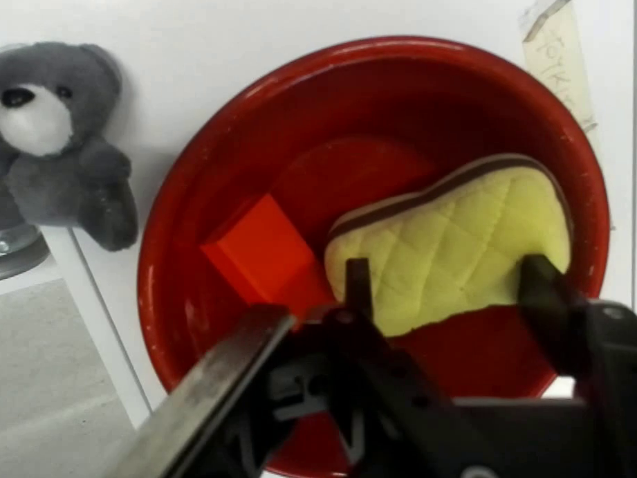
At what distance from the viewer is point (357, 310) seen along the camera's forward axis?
0.126 meters

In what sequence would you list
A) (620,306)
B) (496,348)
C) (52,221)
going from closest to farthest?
(620,306) → (52,221) → (496,348)

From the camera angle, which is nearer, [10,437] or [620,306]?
[620,306]

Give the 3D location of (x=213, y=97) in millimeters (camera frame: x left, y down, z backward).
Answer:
(38, -52, -190)

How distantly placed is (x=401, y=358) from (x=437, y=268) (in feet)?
0.232

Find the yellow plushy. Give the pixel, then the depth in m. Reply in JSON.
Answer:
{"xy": [457, 232], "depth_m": 0.162}

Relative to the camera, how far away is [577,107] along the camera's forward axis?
21.1cm

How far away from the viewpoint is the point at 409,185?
211mm

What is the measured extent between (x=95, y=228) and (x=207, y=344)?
0.173 feet

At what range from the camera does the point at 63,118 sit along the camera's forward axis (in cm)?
15.1

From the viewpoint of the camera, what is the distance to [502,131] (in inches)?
7.06

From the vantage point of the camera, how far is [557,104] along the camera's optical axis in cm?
15.6

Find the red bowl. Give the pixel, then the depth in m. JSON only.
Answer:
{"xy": [395, 101], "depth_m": 0.178}

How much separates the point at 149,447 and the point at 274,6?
15.2cm

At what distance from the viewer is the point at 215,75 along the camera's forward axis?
18.8cm

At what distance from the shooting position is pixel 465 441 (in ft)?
0.244

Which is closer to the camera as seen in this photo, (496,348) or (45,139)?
(45,139)

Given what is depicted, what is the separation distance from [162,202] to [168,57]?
0.065 meters

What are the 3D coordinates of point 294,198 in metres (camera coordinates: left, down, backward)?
(0.009, -0.016, -0.205)
